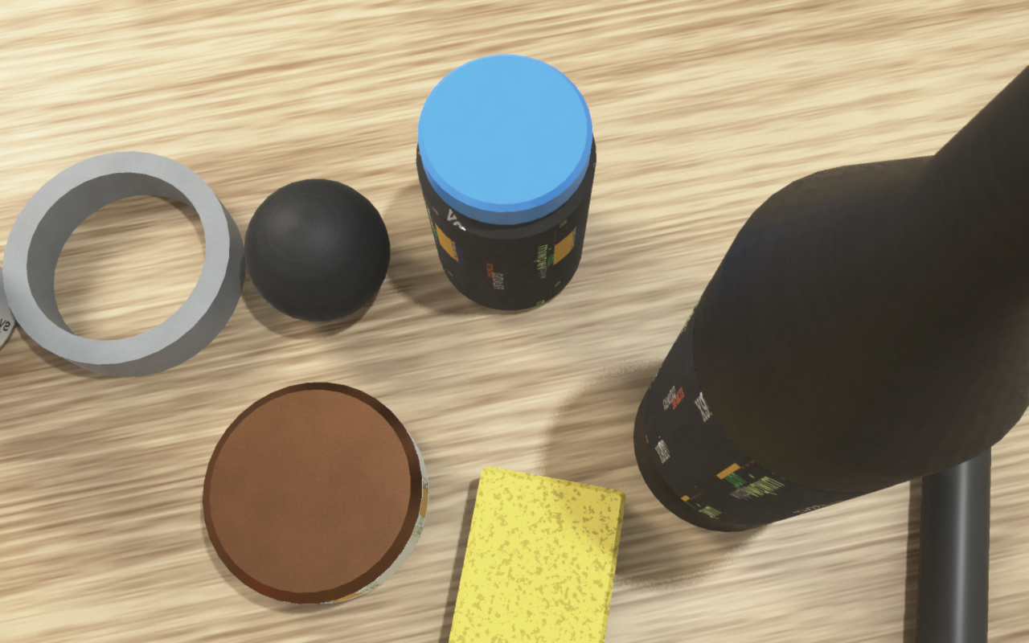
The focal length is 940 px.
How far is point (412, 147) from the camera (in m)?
0.440
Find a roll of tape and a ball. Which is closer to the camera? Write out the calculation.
Roll of tape: at (75, 205), depth ≈ 41.9 cm
Ball: at (317, 250), depth ≈ 36.5 cm
Depths: 36.5 < 41.9
Closer: ball
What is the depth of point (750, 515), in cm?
31.9
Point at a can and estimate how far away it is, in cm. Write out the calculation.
Location: (315, 494)
Edge pixels: (202, 496), (429, 489)
Span in the image = √((429 − 202)² + (496 − 489)²) = 227 px
True span ≈ 8.6 cm
Depth = focal length × true span ÷ span in the image = 940 × 8.6 ÷ 227 = 35.6 cm
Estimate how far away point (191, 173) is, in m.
0.411
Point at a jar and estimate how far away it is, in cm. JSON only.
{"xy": [507, 178], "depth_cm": 31.3}
